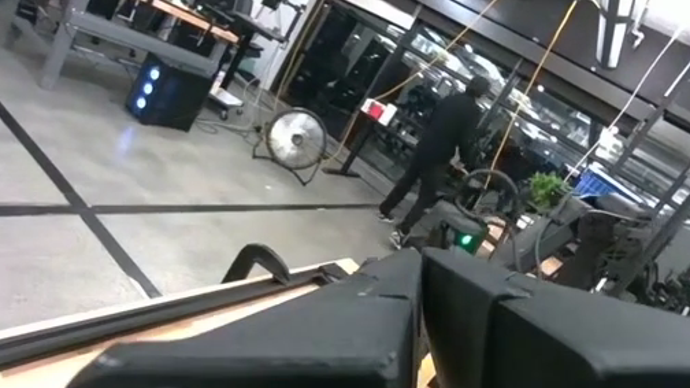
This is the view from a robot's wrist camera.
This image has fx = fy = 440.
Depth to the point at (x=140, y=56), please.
3.58 m.
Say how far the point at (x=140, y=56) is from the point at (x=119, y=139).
0.97 m.
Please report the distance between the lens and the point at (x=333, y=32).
5.33 m.
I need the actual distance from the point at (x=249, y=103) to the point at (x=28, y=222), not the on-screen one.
3.41 m.
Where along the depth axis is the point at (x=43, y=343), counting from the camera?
0.43 m.
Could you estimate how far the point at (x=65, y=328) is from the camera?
0.46 m.
